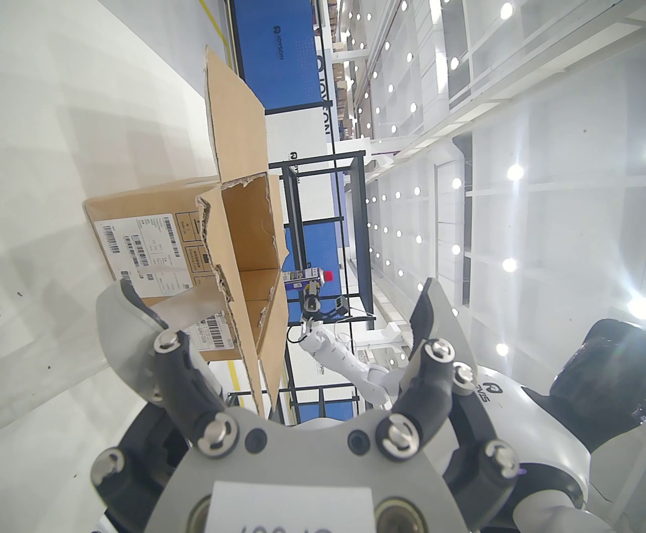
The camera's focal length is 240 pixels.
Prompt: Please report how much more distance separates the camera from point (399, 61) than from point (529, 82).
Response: ~179 centimetres.

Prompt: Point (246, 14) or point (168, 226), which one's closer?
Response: Point (168, 226).

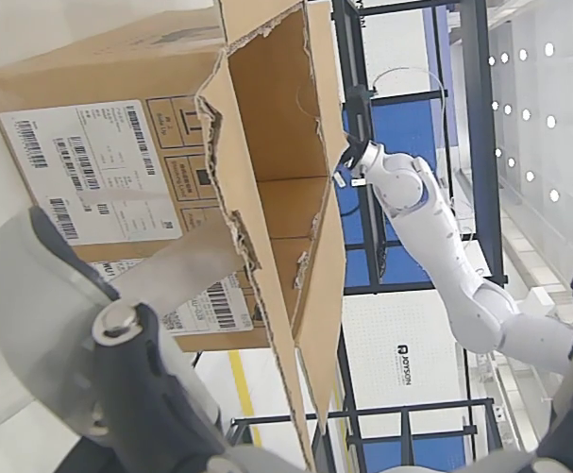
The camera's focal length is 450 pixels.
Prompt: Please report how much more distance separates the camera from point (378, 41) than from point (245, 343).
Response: ~260 centimetres.

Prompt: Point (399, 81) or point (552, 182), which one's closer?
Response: Point (399, 81).

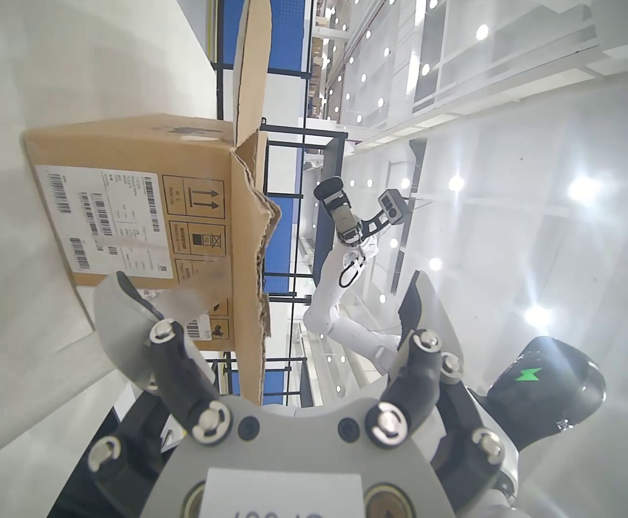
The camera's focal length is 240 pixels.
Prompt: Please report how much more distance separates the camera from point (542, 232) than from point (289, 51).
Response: ~71 centimetres.

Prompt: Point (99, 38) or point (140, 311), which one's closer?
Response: Point (140, 311).

